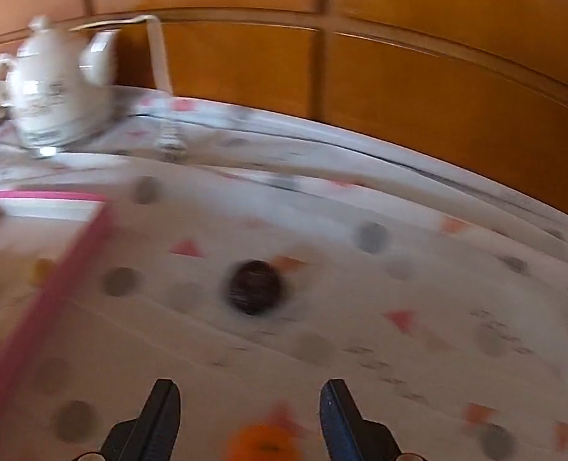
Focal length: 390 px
How far off is the dark fruit at 255,287 from the tray at 43,299?
~0.156 m

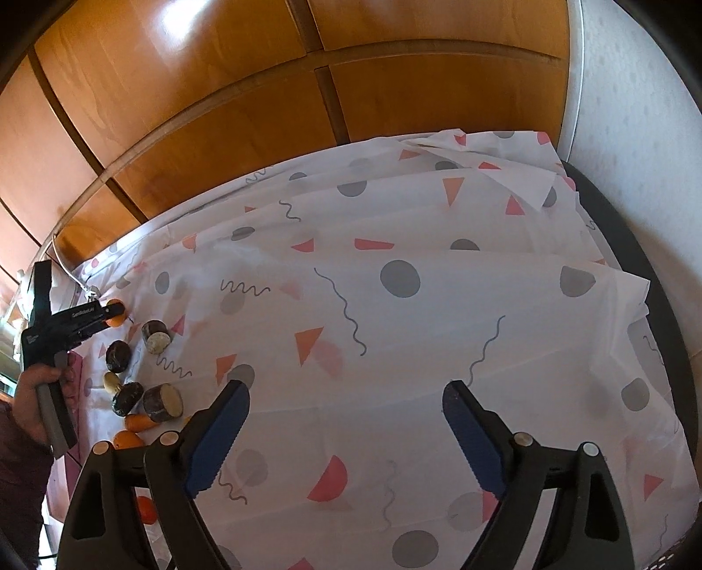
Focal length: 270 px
How far off is the orange at 114,323 from the surface at 432,306?
~0.406 m

